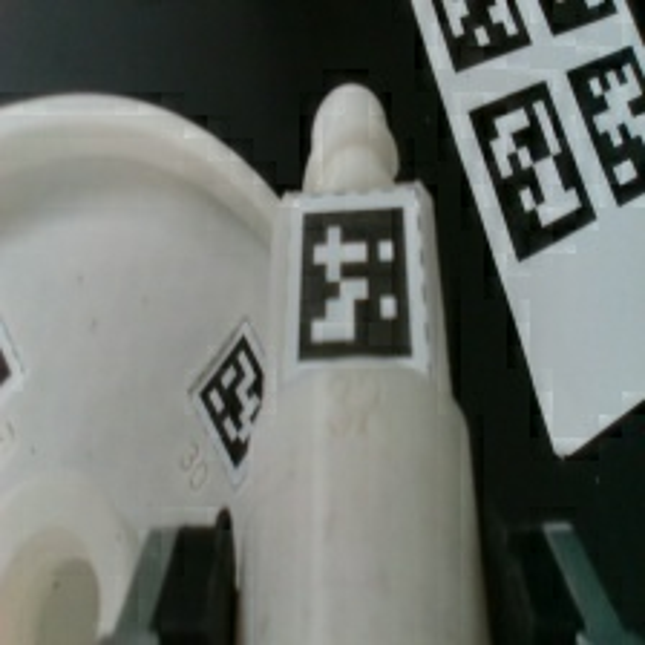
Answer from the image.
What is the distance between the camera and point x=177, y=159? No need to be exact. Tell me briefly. It's 18 cm away.
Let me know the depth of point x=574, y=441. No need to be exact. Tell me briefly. Somewhere near 19 cm.
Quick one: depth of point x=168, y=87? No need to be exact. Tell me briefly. 19 cm.
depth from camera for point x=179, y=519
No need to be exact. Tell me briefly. Approximately 15 cm.
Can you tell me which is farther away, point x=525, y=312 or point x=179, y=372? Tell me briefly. Point x=525, y=312 is deeper.
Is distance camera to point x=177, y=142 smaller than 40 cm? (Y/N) Y
